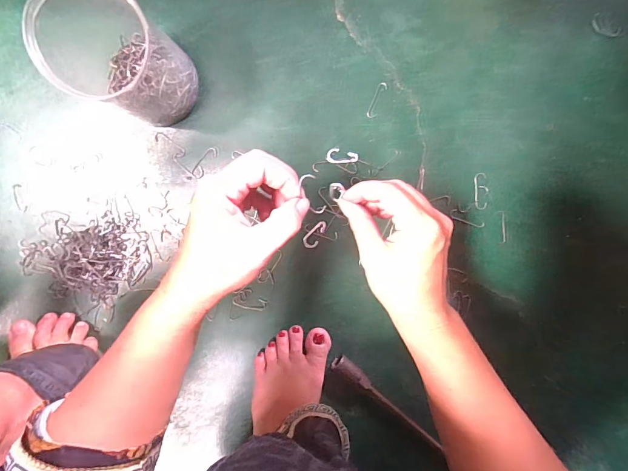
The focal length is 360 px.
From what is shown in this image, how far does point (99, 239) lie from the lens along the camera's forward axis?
17.64 inches

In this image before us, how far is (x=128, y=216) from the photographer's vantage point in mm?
454

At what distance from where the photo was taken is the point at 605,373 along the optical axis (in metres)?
0.483

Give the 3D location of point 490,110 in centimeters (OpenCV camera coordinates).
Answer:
(20.9, -14.7, 42.5)

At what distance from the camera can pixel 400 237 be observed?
25.6 centimetres

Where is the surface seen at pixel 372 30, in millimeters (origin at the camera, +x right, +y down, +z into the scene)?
(68, -239, 419)

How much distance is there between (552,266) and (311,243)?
0.328 m

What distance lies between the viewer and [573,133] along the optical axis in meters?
0.429

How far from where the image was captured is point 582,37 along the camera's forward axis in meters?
0.418

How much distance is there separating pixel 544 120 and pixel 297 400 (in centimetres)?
44.5

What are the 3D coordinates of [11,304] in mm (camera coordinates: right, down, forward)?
(-394, 90, 467)

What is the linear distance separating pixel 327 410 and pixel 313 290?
0.458 ft

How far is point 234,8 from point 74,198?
0.307m

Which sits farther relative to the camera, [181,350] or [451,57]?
[451,57]

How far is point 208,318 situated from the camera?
0.459 m

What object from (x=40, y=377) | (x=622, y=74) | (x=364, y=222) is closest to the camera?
(x=364, y=222)

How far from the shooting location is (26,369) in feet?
1.215

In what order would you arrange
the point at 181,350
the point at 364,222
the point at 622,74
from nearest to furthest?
1. the point at 181,350
2. the point at 364,222
3. the point at 622,74

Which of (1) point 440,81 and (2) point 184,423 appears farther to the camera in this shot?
(2) point 184,423

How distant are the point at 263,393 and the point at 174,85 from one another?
0.377 m

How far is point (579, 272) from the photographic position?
0.493 metres

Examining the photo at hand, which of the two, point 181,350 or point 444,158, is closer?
point 181,350

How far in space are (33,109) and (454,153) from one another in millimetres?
519
